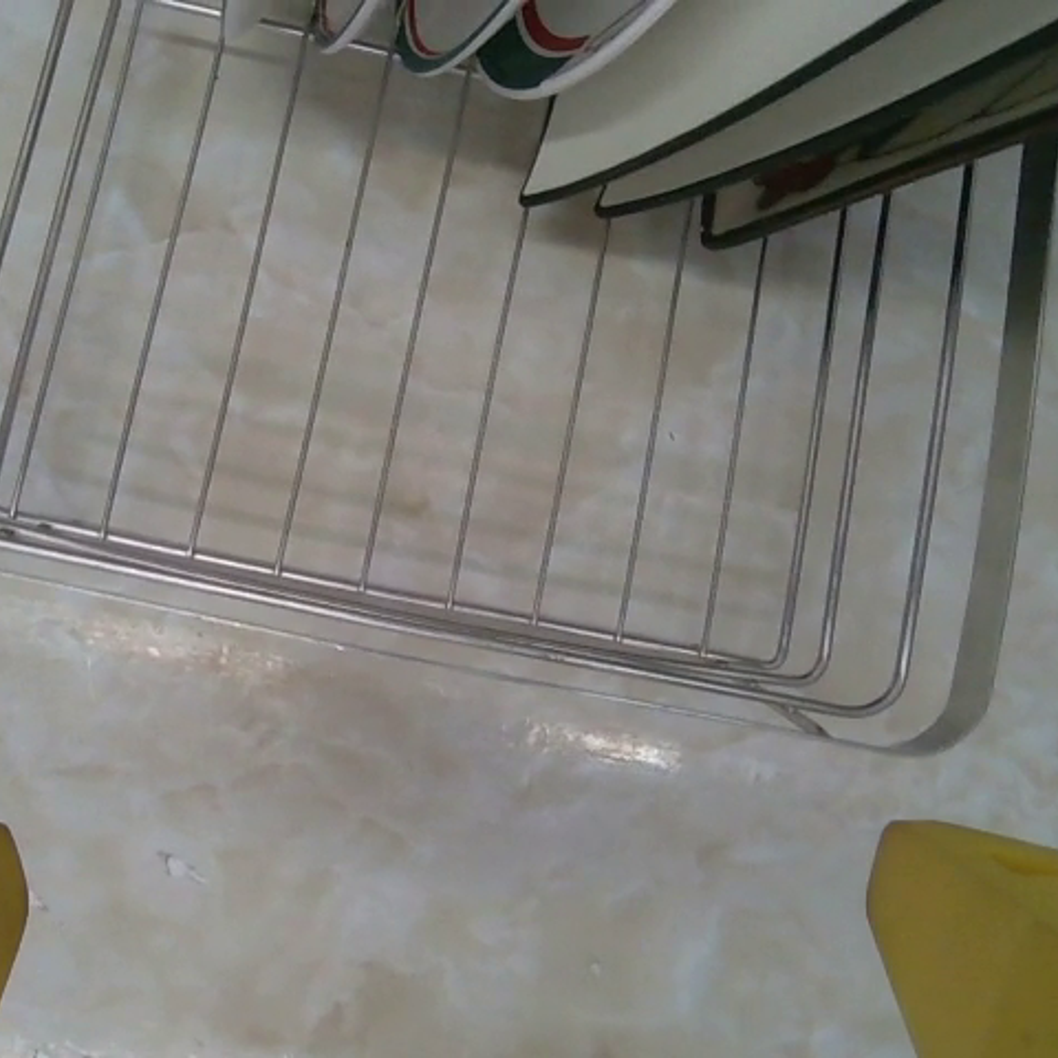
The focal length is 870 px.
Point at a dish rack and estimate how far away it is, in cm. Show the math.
Position in the image: (230, 342)
Endpoints: (358, 645), (460, 74)
Size in the image = √((460 − 358)² + (645 − 74)²) = 580 px
Real size ≈ 22.8 cm
Depth = focal length × real size ÷ size in the image = 870 × 22.8 ÷ 580 = 34.2 cm
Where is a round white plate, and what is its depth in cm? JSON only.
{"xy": [558, 42], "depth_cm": 26.5}
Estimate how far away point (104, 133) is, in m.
0.330
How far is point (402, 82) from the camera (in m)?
0.340
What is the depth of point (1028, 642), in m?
0.334
